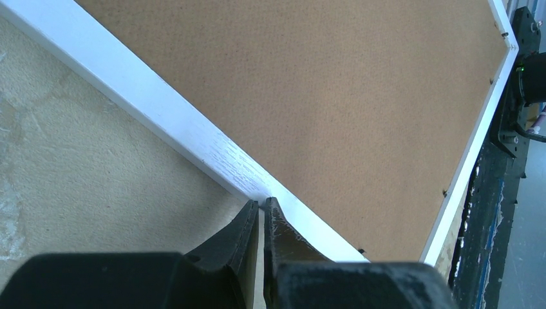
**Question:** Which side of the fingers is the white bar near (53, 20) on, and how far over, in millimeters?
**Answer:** 85 mm left

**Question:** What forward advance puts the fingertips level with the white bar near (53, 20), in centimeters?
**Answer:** around 3.6 cm

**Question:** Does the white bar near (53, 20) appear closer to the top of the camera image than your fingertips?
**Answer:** yes

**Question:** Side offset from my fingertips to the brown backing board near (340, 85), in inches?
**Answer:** 2.1 in right

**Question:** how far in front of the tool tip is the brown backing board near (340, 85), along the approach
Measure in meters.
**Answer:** around 0.090 m

